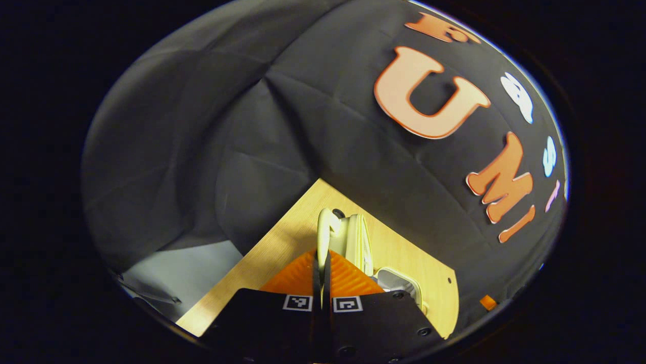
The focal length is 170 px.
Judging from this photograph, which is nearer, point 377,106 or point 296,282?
point 296,282

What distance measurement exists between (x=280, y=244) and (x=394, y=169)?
0.44 m

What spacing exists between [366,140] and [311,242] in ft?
1.29

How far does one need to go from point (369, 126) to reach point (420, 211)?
410mm

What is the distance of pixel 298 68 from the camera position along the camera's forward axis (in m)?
0.42

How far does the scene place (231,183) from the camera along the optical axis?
61.6cm

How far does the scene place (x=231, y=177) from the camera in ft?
1.98

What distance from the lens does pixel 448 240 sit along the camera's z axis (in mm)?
550

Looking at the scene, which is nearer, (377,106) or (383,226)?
(377,106)

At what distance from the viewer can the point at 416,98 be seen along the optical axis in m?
0.37

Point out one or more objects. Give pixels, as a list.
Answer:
- pale floor (186, 273)

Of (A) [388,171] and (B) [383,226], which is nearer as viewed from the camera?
(A) [388,171]

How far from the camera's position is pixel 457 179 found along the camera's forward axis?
0.43 m

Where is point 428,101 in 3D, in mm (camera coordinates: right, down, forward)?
(316, -274, 357)

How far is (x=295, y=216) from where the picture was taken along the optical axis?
1.505 feet

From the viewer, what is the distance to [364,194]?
0.61 metres

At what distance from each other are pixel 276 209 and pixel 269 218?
0.07 metres

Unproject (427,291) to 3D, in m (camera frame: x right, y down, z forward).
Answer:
(0.450, 0.527, 0.430)
